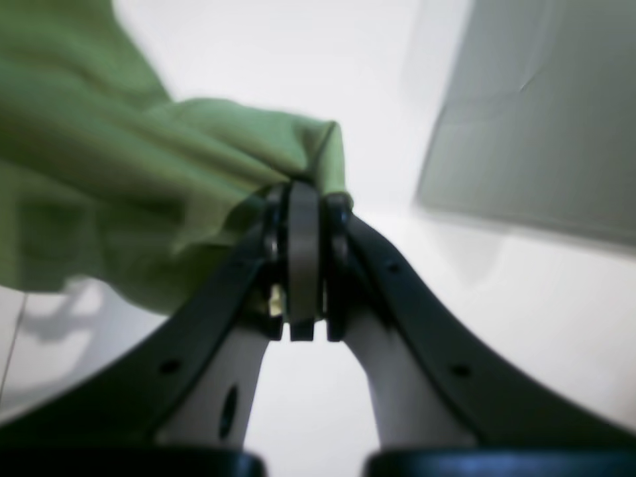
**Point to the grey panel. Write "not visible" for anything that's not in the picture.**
583,120

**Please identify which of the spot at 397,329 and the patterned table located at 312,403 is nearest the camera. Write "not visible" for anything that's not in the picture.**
not visible

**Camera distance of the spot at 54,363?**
29.6 centimetres

